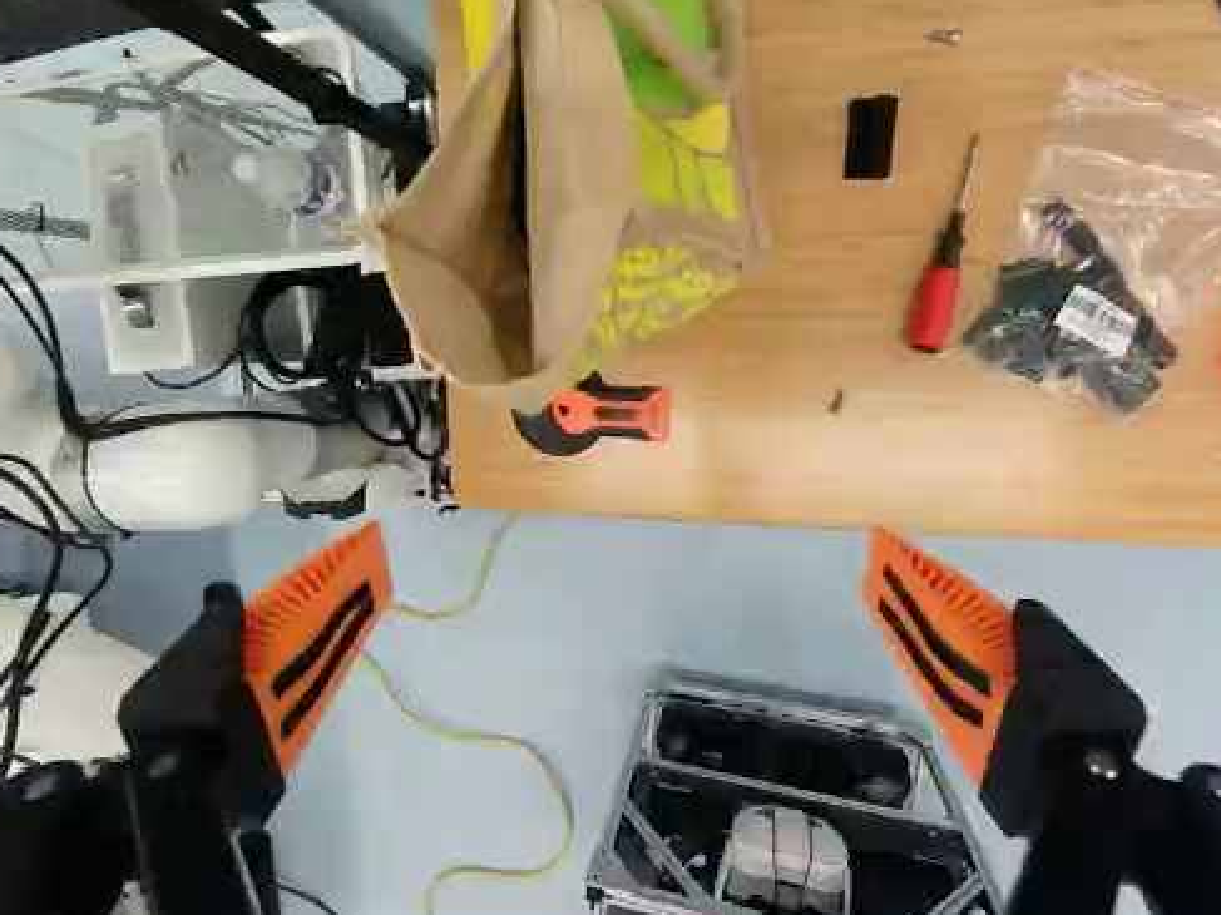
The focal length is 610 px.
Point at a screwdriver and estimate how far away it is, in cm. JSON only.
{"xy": [933, 302], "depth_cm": 44.9}
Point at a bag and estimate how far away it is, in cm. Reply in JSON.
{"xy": [577, 219], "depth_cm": 25.5}
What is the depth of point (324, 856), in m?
1.509
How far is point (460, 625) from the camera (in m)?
1.329
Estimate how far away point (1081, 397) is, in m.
0.458
